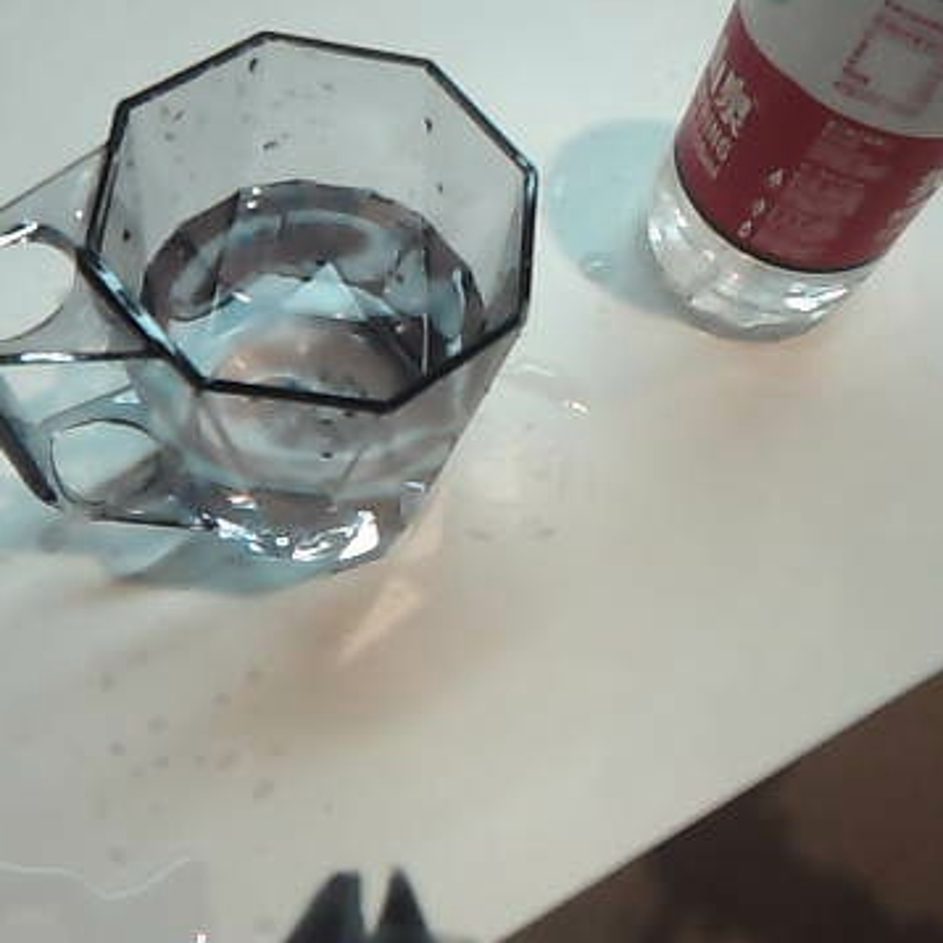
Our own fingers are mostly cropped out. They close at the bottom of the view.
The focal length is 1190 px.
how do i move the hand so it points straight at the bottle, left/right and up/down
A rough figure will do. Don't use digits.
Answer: right eight centimetres, up three centimetres
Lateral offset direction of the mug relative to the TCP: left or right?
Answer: left
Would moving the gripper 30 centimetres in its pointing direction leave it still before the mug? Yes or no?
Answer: no
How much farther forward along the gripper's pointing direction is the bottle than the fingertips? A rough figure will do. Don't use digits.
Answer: nineteen centimetres
